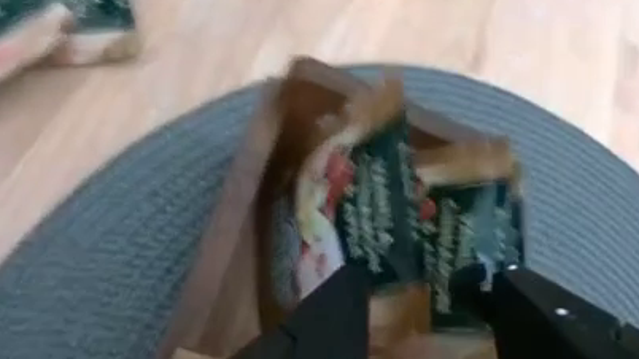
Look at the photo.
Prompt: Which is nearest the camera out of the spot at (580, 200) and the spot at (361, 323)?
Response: The spot at (361, 323).

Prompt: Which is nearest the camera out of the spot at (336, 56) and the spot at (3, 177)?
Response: The spot at (3, 177).

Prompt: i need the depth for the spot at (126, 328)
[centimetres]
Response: 16.4 cm.

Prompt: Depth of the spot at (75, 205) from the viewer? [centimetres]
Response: 17.4 cm.

